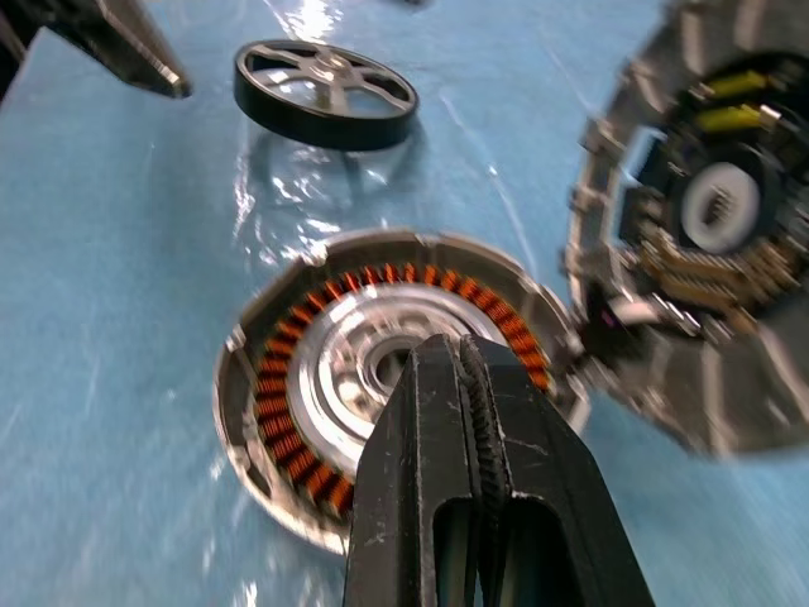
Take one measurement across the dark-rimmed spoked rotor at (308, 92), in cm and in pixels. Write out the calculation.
Actual span ≈ 7.8 cm
Edges: (234, 78), (413, 113)
Span in the image = sqrt((413 - 234)^2 + (113 - 78)^2) = 182 px
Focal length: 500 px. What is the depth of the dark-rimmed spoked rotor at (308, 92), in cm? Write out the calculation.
Depth = focal length * actual span / span in the image = 500 * 7.8 / 182 = 21.4 cm
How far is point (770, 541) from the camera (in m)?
0.130
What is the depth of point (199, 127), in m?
0.249
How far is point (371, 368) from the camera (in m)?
0.135
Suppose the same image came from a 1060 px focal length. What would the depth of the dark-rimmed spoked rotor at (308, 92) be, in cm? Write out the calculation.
Depth = focal length * actual span / span in the image = 1060 * 7.8 / 182 = 45.4 cm
